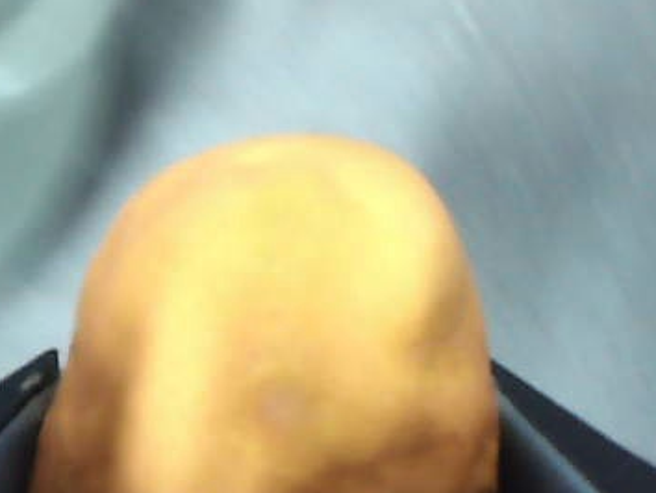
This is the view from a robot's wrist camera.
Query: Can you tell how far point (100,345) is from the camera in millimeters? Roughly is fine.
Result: 93 millimeters
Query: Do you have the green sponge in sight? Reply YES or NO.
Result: NO
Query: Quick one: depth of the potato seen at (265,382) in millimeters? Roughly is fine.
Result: 85 millimeters
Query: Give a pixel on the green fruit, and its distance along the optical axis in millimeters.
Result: not in the image
